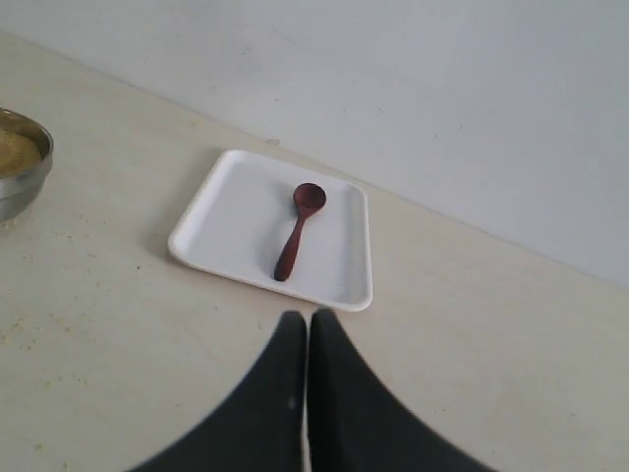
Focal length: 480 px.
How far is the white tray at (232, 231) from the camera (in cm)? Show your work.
Real size ≈ 19.5 cm
Edges: (192, 201), (370, 253)
Size in the image = √((370 − 192)² + (253 − 201)²) = 185 px
Distance = focal length × real size ÷ size in the image = 480 × 19.5 ÷ 185 = 50.6 cm
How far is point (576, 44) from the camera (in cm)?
53.8
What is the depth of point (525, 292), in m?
0.57
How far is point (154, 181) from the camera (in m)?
0.53
